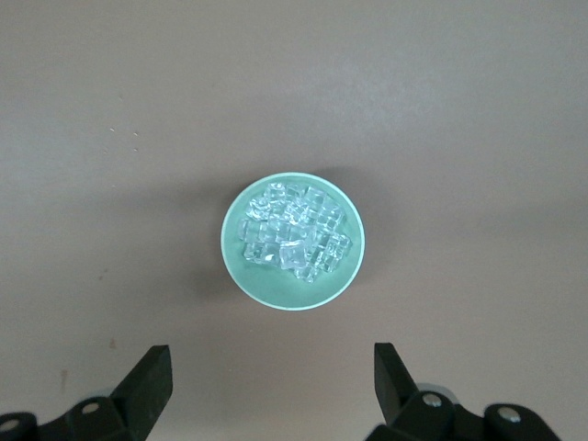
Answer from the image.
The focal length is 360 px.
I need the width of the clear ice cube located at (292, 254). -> 1.0 in
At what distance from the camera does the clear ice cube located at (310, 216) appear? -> 14.0 in
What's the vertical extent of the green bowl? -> 2.1 in
